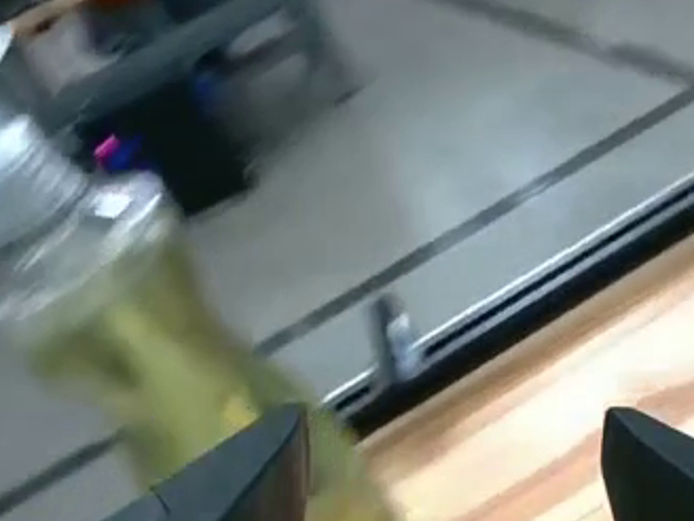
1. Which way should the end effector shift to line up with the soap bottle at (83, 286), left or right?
Left.
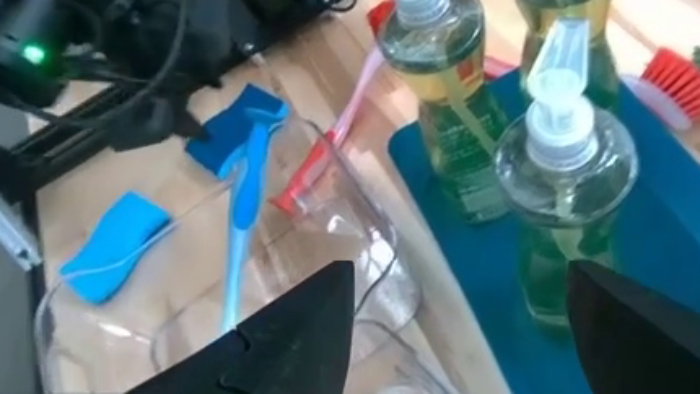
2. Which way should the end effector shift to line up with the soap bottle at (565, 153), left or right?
Right.
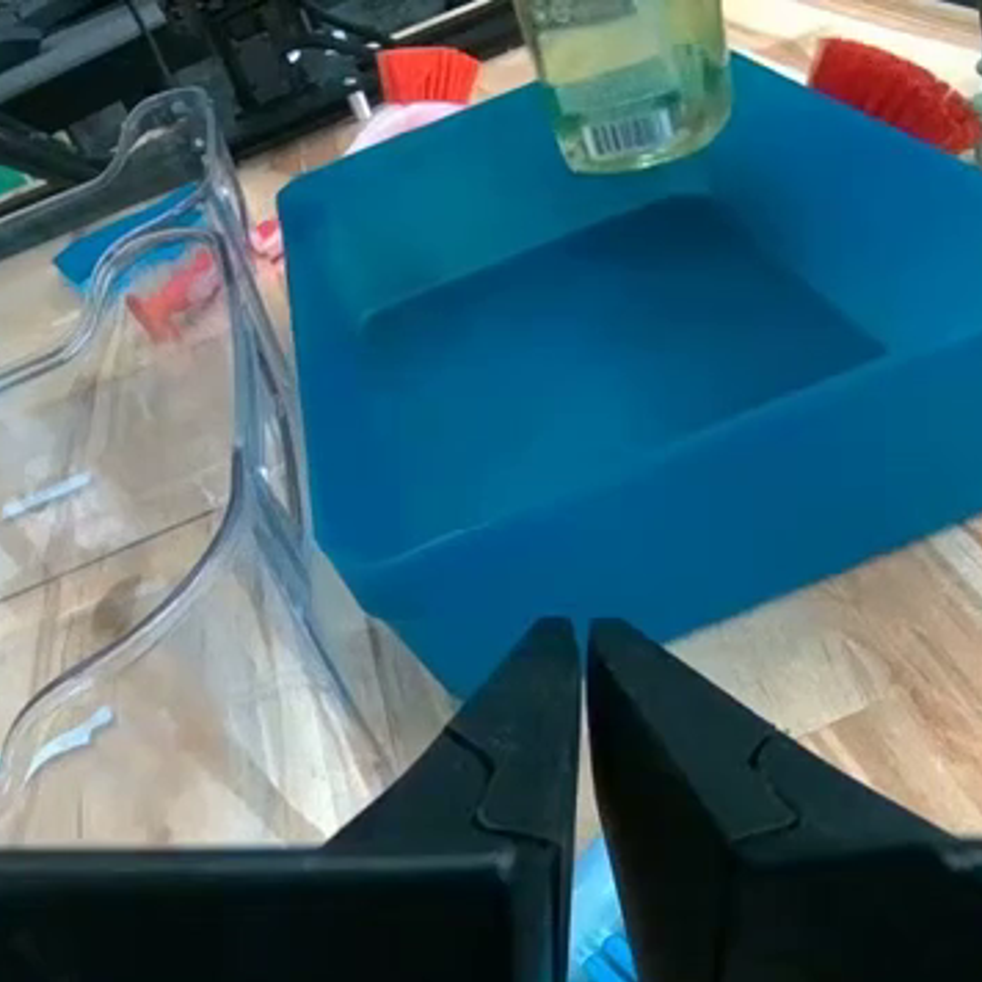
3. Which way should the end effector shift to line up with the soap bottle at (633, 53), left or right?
Right.
